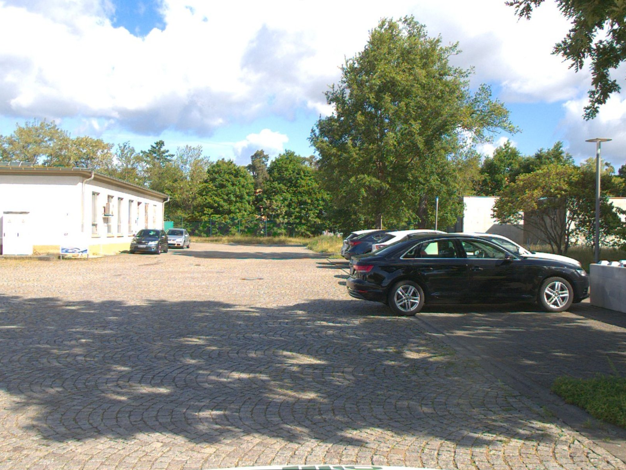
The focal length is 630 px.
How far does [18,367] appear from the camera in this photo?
306 inches

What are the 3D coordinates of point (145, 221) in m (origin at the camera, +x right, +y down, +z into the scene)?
(-12.51, -0.97, 46.98)

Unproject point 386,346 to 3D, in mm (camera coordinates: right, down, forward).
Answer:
(1033, 1494, 8921)

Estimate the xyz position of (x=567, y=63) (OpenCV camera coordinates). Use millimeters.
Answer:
(2892, -1861, 7253)

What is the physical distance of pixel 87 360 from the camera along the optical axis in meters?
8.23

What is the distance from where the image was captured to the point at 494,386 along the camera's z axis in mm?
6484

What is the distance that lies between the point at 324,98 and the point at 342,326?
931 inches

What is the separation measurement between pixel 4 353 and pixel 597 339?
329 inches

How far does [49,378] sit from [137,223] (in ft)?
125

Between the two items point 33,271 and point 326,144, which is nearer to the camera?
point 33,271

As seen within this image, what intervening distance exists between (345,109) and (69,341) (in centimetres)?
2467

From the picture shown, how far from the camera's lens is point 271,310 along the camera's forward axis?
1332cm

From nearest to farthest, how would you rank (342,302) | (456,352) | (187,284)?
(456,352) → (342,302) → (187,284)

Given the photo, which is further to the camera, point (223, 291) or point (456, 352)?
point (223, 291)

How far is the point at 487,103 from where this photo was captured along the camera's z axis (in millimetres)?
51732

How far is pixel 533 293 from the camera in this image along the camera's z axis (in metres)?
11.9

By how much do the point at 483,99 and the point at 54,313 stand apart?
4388 cm

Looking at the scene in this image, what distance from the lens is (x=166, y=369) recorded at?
7425mm

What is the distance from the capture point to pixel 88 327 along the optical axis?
1152 centimetres

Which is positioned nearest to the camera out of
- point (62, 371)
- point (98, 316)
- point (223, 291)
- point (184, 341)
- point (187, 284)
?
point (62, 371)

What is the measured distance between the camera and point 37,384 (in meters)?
6.71

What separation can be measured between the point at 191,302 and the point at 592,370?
400 inches

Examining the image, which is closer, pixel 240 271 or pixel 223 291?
pixel 223 291
